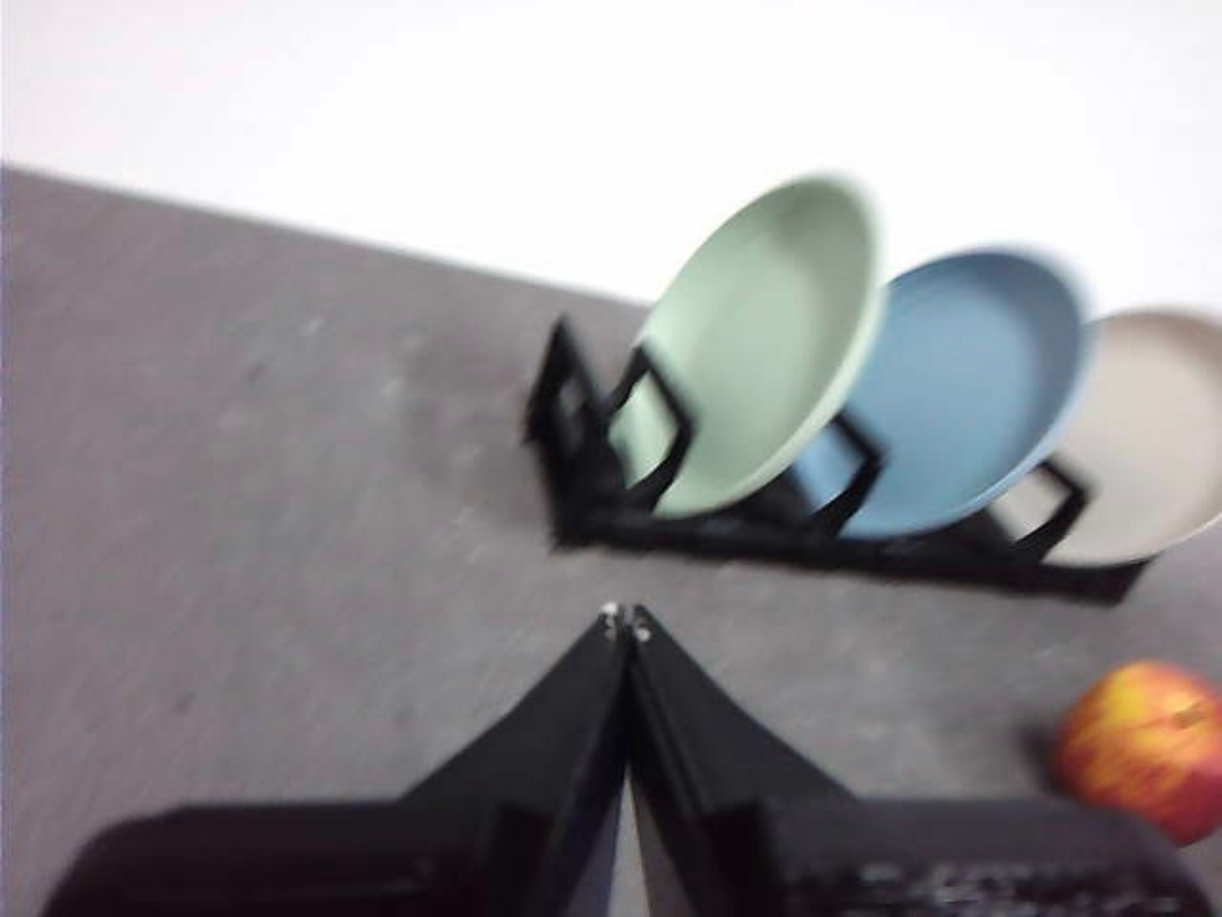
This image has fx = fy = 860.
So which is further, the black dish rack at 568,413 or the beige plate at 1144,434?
beige plate
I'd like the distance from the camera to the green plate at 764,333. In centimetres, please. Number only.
49.9
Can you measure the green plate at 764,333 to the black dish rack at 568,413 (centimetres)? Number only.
12.3
